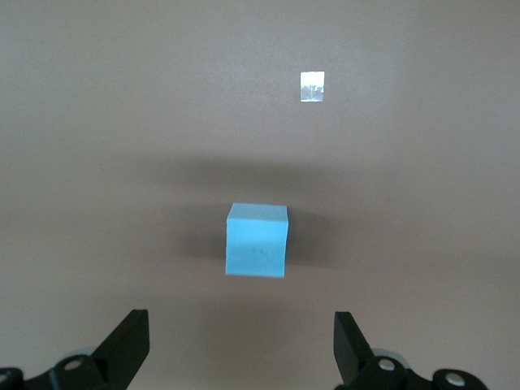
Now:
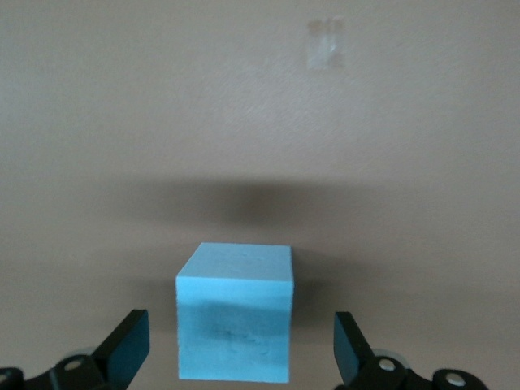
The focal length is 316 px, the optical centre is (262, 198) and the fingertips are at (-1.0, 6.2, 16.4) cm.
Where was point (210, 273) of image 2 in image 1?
[242, 214]
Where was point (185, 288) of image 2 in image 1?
[231, 224]
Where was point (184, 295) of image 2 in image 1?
[231, 228]
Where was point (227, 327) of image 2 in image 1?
[252, 246]
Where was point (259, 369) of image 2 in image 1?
[268, 269]
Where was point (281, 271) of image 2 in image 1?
[281, 217]
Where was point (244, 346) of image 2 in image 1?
[261, 256]
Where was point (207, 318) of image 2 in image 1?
[242, 241]
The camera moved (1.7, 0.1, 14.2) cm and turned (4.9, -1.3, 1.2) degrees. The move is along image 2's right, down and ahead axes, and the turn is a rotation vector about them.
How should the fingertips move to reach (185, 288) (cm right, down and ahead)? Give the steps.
Same point in image 1: (231, 224)
Lens distortion: small
Corrected for the turn = (231, 224) rotated by (-4.9, 1.3, -1.2) degrees = (239, 252)
Parallax in x = 239 - 185 = 54 px
Pixels from centre = 239 - 262 = -23 px
Depth = (focal length * move right - pixels from centre * move ahead) / parallax = (316 * 1.7 - (-23) * 14.2) / 54 = (537.2 - (-326.6)) / 54 = 863.8 / 54 = 16.0 cm
Right of the camera = (x - centre x) * depth / focal length = (185 - 262) * 16.0 / 316 = -3.9 cm
Down from the camera = (y - centre y) * depth / focal length = (288 - 198) * 16.0 / 316 = 4.6 cm
From the fingertips = (right, down, depth) - fingertips = (-3.9, 4.6, 16.0) - (-1.0, 6.2, 16.4) = (-2.9, -1.6, -0.4) cm
Would the fingertips close on that exact spot? maybe
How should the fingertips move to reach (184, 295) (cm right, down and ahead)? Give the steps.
Same point in image 1: (231, 228)
Lens distortion: small
Corrected for the turn = (231, 228) rotated by (-4.9, 1.3, -1.2) degrees = (239, 256)
Parallax in x = 239 - 184 = 55 px
Pixels from centre = 239 - 262 = -23 px
Depth = (focal length * move right - pixels from centre * move ahead) / parallax = (316 * 1.7 - (-23) * 14.2) / 55 = (537.2 - (-326.6)) / 55 = 863.8 / 55 = 15.7 cm
Right of the camera = (x - centre x) * depth / focal length = (184 - 262) * 15.7 / 316 = -3.9 cm
Down from the camera = (y - centre y) * depth / focal length = (295 - 198) * 15.7 / 316 = 4.8 cm
From the fingertips = (right, down, depth) - fingertips = (-3.9, 4.8, 15.7) - (-1.0, 6.2, 16.4) = (-2.9, -1.4, -0.7) cm
Would the fingertips close on that exact spot? maybe
